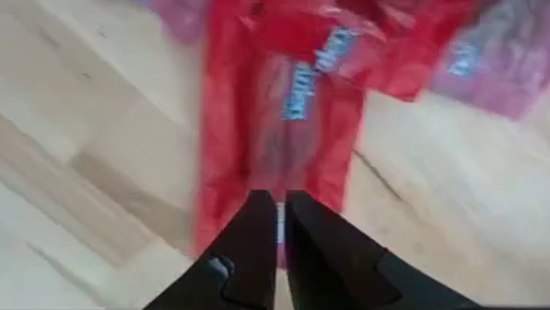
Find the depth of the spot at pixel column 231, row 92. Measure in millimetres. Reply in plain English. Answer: Somewhere near 153 millimetres.
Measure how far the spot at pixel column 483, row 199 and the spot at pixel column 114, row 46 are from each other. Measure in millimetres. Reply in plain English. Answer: My estimate is 144 millimetres.
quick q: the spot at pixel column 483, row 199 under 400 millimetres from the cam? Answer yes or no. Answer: yes
